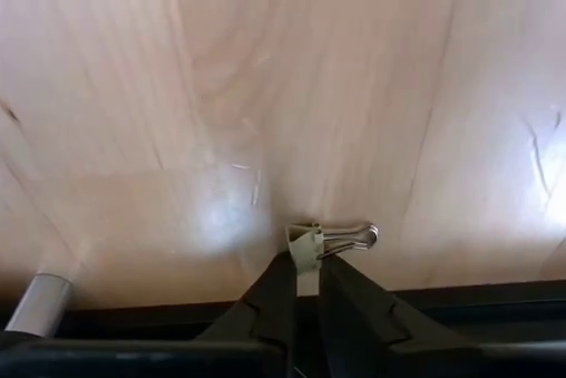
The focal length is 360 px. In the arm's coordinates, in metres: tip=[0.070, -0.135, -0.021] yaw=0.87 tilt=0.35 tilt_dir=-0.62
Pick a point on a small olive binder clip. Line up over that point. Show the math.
Small olive binder clip: pixel (308, 239)
Going straight down, the gripper lands at: (295, 267)
Error right in the picture: about 0.002 m
Error up in the picture: about 0.016 m
Picture right, in the arm's axes = (cos(yaw), sin(yaw)) = (cos(0.87), sin(0.87)) = (0.645, 0.764)
Picture up, in the arm's axes = (-sin(yaw), cos(yaw)) = (-0.764, 0.645)
Move = error right * picture right + error up * picture up = 0.002 * (0.645, 0.764) + 0.016 * (-0.764, 0.645) = (-0.011, 0.012) m
Target = tip + move = (0.070, -0.135) + (-0.011, 0.012) = (0.059, -0.123) m
Length of the move = sqrt((-0.011)^2 + 0.012^2) = 0.016 m
Already lined up (within 0.02 m)? 0.016 < 0.02, so yes
